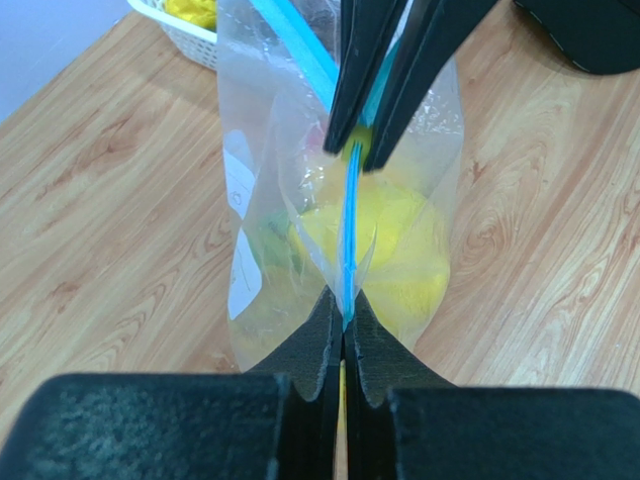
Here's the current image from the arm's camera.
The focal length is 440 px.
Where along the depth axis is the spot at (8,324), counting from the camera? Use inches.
16.3
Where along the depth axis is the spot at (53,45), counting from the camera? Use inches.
21.2
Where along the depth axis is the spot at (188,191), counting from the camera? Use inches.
17.5
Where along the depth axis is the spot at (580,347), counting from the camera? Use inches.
12.6
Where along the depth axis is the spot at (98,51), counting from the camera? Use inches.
22.1
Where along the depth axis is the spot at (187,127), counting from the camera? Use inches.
19.0
